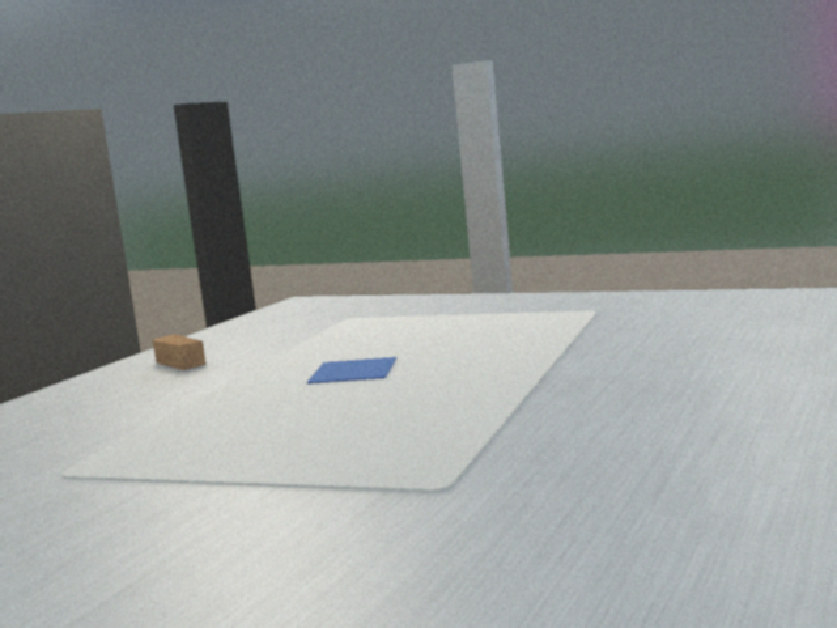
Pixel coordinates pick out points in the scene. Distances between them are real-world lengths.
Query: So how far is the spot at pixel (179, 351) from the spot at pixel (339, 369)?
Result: 15 cm
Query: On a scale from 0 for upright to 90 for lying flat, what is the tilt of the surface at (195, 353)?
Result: 0°
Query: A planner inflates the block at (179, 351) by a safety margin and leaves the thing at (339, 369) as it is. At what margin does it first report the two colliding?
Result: 11 cm
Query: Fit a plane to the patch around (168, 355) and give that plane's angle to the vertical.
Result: 0°
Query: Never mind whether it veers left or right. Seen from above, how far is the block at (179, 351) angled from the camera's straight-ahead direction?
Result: 39°
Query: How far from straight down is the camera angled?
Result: 79°
